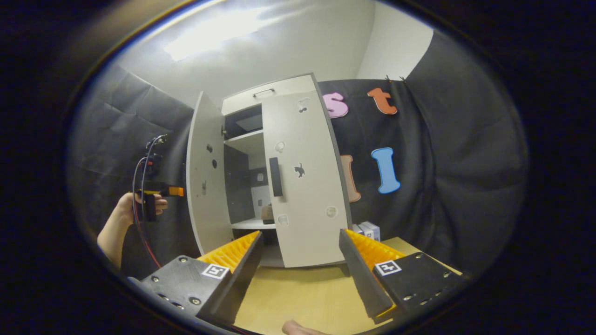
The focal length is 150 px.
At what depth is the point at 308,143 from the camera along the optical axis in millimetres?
564

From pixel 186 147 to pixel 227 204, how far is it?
86.1cm

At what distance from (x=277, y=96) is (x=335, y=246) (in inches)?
30.95

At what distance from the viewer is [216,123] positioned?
1.952 feet

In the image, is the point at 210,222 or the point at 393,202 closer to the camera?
the point at 210,222

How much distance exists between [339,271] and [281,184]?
1.749 feet

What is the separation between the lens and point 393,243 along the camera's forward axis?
698 mm

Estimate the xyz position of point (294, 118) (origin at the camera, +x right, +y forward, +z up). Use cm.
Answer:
(-1.8, 59.4, 25.2)

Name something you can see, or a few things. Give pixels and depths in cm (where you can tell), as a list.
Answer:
- brownish shoe [267,212]
- white shoe cabinet [241,100]: 68.7 cm

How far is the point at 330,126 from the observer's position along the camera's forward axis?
0.561 meters

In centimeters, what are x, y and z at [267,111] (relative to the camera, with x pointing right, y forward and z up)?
(-14.4, 62.8, 31.2)

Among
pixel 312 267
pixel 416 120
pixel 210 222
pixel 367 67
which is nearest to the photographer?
pixel 210 222

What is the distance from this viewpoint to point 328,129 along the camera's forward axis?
55.5 cm

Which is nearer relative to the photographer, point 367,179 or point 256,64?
point 367,179

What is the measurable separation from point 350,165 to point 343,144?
0.155 meters

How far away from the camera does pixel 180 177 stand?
0.920m

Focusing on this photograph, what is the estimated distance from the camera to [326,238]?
0.489m

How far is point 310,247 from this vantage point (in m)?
0.494
